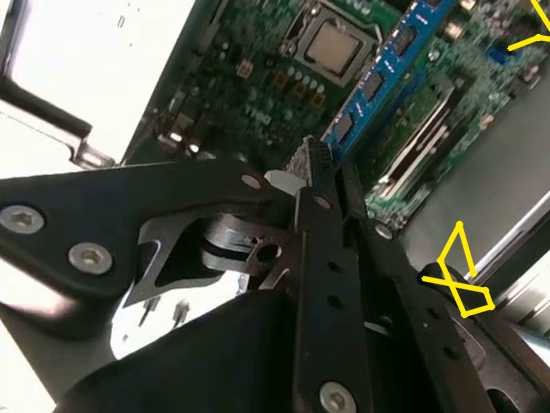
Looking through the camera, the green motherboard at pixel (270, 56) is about 39.2 centimetres away.
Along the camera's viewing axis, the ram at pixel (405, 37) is 16.0 centimetres out.
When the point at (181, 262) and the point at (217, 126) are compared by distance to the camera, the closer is the point at (181, 262).
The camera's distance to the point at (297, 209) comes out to 11.7 centimetres.
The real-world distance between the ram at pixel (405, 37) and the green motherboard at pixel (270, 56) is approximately 24.6 centimetres.
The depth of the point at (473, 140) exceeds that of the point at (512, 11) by 5.6 centimetres.
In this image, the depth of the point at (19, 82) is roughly 26.9 centimetres.
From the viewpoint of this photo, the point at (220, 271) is 11.5 centimetres away.
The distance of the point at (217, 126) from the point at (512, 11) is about 26.0 centimetres.
